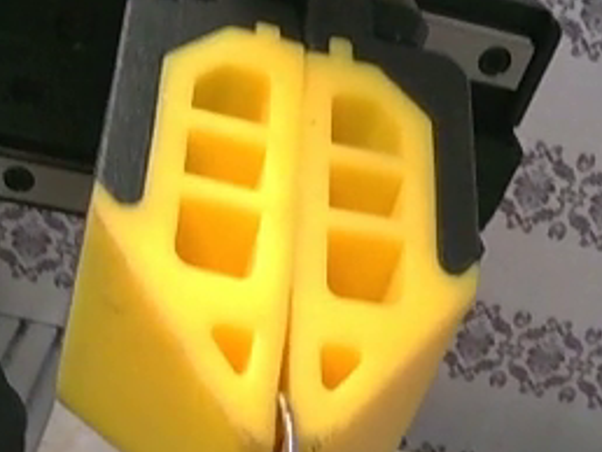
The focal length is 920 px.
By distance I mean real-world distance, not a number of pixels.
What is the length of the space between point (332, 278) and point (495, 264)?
0.613m

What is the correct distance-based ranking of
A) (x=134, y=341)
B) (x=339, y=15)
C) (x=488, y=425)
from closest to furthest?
1. (x=134, y=341)
2. (x=339, y=15)
3. (x=488, y=425)

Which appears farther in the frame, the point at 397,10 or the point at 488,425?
the point at 488,425

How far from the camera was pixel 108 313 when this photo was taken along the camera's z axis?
0.109m

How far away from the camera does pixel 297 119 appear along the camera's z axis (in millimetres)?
127

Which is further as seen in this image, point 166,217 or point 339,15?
point 339,15

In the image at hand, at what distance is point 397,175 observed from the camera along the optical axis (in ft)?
0.414

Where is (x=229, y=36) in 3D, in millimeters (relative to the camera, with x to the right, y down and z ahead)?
(-10, -27, 132)

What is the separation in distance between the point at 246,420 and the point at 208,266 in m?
0.024

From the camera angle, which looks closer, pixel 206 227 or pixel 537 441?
pixel 206 227

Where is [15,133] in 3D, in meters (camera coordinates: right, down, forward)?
(-0.052, -0.017, 0.163)

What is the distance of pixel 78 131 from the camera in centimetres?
16.2

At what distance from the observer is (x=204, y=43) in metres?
0.130

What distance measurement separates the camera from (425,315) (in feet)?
0.377

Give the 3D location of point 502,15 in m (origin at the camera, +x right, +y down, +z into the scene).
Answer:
(0.036, -0.038, 0.170)

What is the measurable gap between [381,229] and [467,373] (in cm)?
65.2

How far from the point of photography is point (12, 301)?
0.707 metres

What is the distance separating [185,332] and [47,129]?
0.074 meters

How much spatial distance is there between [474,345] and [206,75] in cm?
64.3

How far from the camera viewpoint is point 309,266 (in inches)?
4.45

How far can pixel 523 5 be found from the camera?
0.559 ft

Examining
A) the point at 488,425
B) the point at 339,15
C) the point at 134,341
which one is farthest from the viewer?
the point at 488,425
